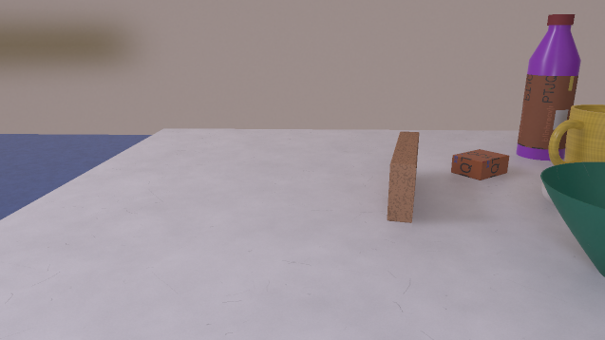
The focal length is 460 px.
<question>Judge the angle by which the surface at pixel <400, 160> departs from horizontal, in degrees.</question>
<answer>1°</answer>
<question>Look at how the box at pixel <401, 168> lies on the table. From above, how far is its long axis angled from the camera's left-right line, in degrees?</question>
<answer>75°</answer>
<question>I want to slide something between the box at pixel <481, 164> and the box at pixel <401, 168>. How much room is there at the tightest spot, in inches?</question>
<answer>1.9 inches</answer>
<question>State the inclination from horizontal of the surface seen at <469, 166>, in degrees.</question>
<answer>90°</answer>
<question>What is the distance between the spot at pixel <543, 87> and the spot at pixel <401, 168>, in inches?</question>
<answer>12.7 inches</answer>
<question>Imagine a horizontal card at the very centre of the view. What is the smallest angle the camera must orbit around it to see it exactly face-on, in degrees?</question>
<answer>74°</answer>
